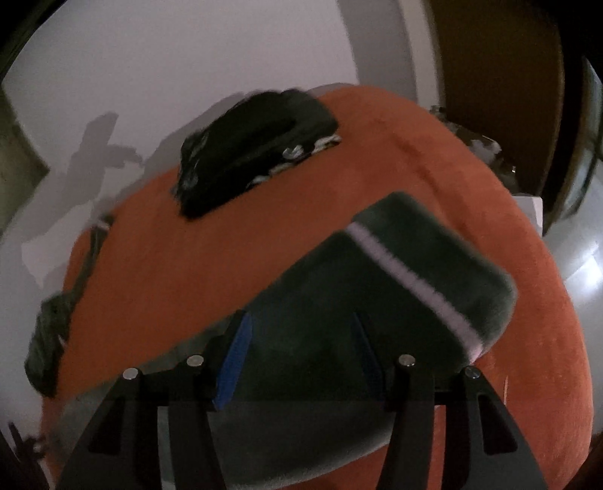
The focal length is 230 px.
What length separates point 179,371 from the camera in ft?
0.22

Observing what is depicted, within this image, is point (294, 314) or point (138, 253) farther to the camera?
point (138, 253)

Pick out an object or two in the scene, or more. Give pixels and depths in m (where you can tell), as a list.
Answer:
- white wall (188, 56)
- orange blanket (225, 264): 0.329 m
- wooden door (490, 75)
- green fleece garment (396, 301): 0.179 m

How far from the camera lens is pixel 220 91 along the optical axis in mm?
596

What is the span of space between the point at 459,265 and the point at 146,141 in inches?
37.48

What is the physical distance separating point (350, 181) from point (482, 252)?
213 mm

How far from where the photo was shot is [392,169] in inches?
12.43

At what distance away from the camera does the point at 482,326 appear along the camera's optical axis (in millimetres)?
134

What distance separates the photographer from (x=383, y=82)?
2.169 feet

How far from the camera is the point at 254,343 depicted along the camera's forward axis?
8.53 inches

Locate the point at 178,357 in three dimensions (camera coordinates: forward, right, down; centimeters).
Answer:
(24.8, -16.0, 13.2)

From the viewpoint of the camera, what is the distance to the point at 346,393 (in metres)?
0.16

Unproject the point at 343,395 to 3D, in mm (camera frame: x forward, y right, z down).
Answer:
(160, 33, 113)

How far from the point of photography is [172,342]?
28.4cm

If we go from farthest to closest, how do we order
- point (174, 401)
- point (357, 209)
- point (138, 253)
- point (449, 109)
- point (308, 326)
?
1. point (449, 109)
2. point (138, 253)
3. point (357, 209)
4. point (308, 326)
5. point (174, 401)

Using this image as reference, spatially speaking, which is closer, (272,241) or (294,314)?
(294,314)

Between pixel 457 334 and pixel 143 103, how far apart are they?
38.04 inches

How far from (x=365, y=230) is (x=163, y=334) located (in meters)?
0.32
